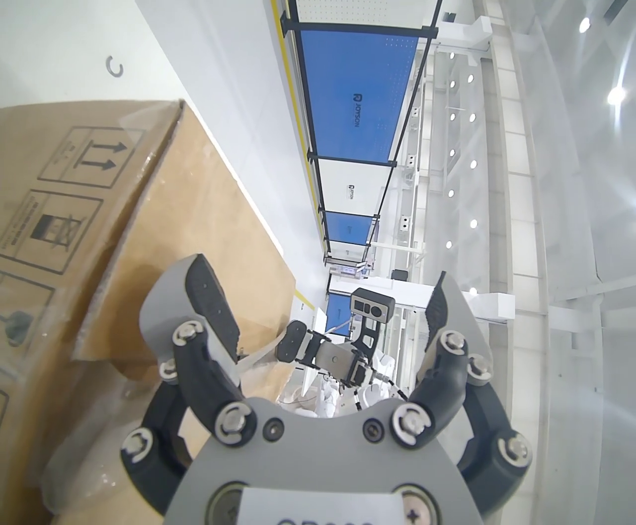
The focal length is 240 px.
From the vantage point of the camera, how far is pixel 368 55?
1958 mm

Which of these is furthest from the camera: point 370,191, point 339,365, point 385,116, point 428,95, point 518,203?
point 428,95

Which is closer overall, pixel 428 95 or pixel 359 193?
pixel 359 193

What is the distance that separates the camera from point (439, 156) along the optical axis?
260.33 inches

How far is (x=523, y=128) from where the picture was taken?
487.8cm

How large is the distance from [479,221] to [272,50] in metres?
5.507

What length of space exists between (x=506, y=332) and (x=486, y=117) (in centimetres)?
512.5

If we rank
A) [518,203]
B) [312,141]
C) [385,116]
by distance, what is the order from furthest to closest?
[518,203], [312,141], [385,116]

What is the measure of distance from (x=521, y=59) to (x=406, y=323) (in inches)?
273.25

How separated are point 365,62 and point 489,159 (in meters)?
5.047

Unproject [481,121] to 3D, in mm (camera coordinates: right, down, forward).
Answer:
(3938, -3543, 5666)

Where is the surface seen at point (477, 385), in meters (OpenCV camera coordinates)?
(0.050, 0.040, 0.075)

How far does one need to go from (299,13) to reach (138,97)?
2337 mm

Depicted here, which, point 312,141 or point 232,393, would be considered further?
point 312,141

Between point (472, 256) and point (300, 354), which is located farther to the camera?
point (472, 256)

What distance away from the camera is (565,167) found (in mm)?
3972

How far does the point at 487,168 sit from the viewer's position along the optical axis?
5.428 metres

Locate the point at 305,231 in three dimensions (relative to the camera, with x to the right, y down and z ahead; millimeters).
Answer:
(-279, -518, 3877)

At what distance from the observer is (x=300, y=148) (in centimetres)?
291.0

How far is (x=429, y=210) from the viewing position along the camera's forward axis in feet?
21.486

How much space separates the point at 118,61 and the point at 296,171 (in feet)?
9.271

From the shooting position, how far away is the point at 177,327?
8.0cm

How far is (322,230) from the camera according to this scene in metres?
5.045
